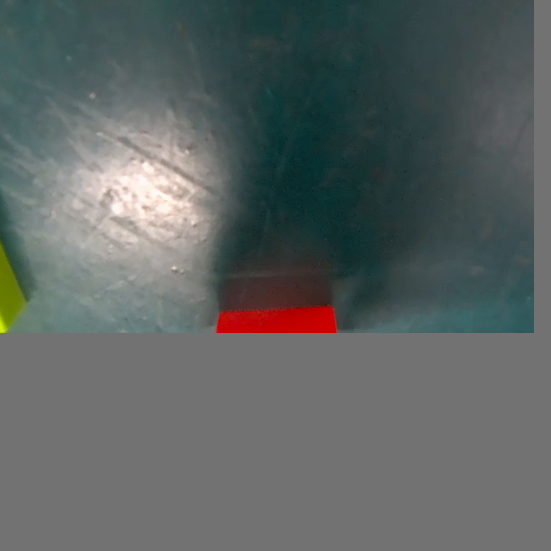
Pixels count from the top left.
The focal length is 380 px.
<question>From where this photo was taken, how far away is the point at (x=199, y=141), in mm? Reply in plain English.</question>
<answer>Maybe 87 millimetres.</answer>
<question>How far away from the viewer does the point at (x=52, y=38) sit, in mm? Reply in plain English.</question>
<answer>Close to 79 millimetres.</answer>
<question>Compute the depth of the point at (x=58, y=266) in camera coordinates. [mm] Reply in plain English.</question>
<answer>The depth is 103 millimetres.</answer>
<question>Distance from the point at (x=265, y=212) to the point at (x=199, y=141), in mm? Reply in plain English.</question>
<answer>About 23 millimetres.</answer>
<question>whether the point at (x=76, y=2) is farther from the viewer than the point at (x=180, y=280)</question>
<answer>nope</answer>
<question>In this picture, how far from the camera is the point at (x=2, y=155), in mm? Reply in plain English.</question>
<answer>Estimated at 90 millimetres.</answer>
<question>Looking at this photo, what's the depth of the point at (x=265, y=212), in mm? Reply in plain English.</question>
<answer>I'd estimate 94 millimetres.</answer>
